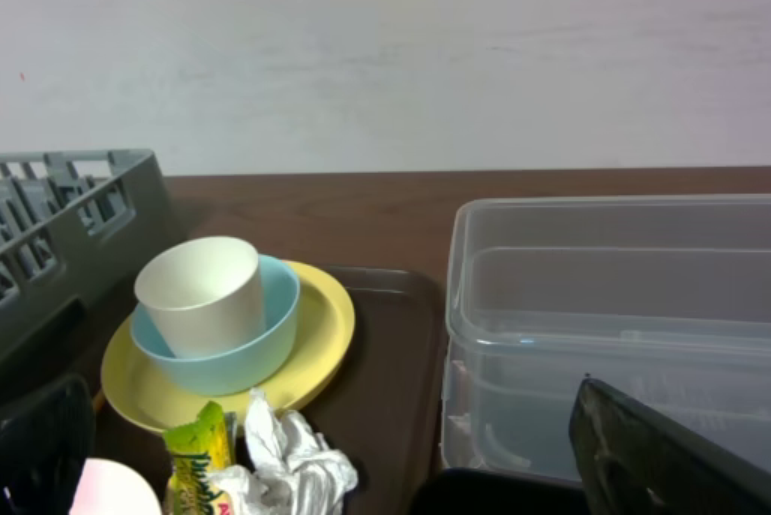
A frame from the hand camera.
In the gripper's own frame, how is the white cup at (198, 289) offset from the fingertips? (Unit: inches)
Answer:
The TCP reaches the white cup at (198, 289) after a tool-frame translation of 3.3 in left, 3.5 in down and 8.1 in forward.
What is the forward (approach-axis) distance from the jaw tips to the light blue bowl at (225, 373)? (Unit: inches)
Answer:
6.7 in.
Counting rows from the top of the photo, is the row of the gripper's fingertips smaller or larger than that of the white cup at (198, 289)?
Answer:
The row number is larger for the gripper's fingertips.
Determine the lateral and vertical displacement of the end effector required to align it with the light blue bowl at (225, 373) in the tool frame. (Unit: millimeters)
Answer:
The gripper should go 64 mm left and 129 mm down.
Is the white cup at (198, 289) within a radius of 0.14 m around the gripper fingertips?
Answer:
No
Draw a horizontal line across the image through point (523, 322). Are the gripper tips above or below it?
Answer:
The gripper tips appear below point (523, 322) in the image.
